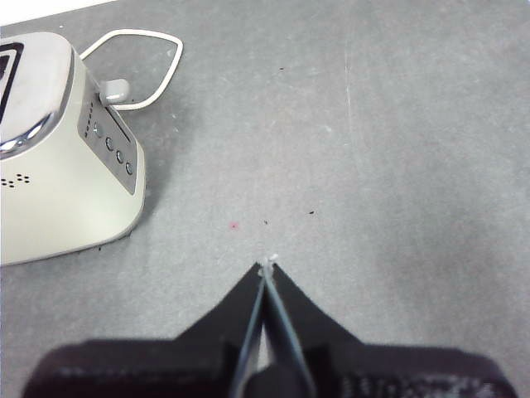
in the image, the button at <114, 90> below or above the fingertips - Above.
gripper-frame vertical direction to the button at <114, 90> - Up.
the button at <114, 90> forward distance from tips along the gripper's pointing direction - 26 cm.
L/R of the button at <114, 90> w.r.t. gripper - Left.
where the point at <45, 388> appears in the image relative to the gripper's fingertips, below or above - Below.
